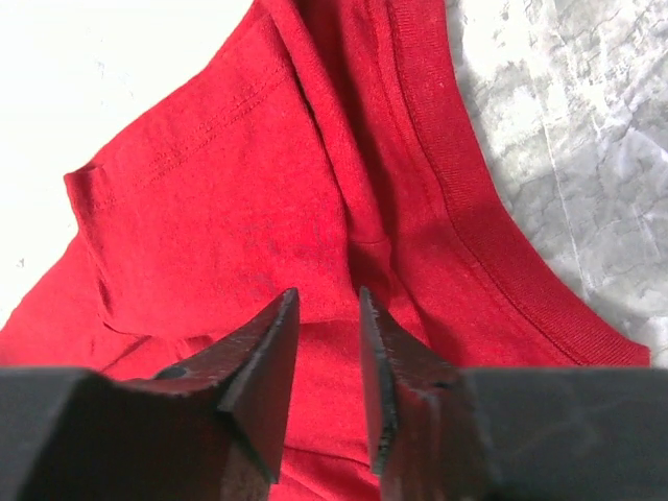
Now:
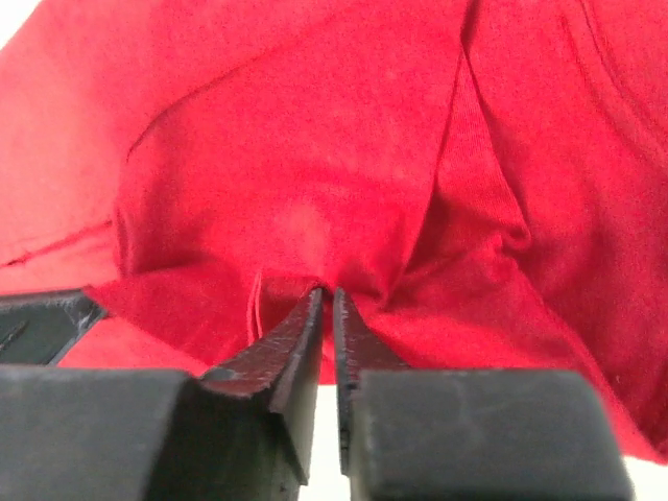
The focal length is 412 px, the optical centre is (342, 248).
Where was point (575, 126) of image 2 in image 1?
[492, 329]
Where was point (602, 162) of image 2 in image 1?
[519, 355]
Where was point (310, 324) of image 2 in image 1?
on the gripper
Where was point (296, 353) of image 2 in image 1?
on the gripper
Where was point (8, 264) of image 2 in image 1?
hidden
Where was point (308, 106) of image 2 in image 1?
hidden
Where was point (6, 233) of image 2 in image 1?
hidden
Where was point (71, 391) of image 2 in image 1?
on the gripper
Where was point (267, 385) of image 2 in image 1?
on the gripper
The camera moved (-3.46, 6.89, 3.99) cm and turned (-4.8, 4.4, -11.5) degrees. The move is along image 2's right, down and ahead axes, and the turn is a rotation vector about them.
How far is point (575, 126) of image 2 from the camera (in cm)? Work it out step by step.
In image 1: (492, 329)
Lens distortion: small
Without the rotation = (492, 329) rotated by (4.8, -4.4, 11.5) degrees = (440, 316)
Shift in y = 316 - 126 = 190 px
Pixels from centre = 316 - 248 = 68 px
Depth = (focal length * move down - pixels from centre * move ahead) / shift = (412 * 6.89 - 68 * 3.99) / 190 = (2838.68 - 271.32) / 190 = 2567.36 / 190 = 13.5 cm
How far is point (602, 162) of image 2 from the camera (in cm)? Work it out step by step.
In image 1: (519, 355)
Lens distortion: small
Without the rotation = (519, 355) rotated by (4.8, -4.4, 11.5) degrees = (460, 345)
Shift in y = 345 - 162 = 183 px
Pixels from centre = 345 - 248 = 97 px
Depth = (focal length * move down - pixels from centre * move ahead) / shift = (412 * 6.89 - 97 * 3.99) / 183 = (2838.68 - 387.03) / 183 = 2451.65 / 183 = 13.4 cm
